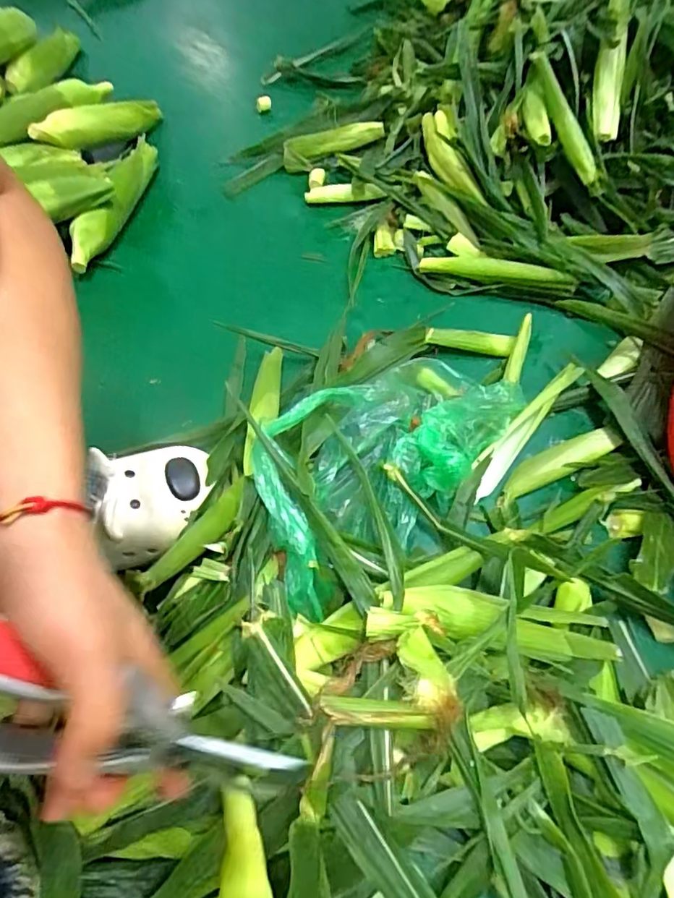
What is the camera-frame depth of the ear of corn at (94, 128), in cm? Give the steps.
Edge pixels: (29, 137), (161, 113)
True span across the line of sight ≈ 21.2 cm
Apparent span = √((161 - 29)² + (137 - 113)²) = 134 px
Focal length ≈ 520 px
Depth = focal length · true span / apparent span = 520 · 21.2 / 134 = 82.3 cm
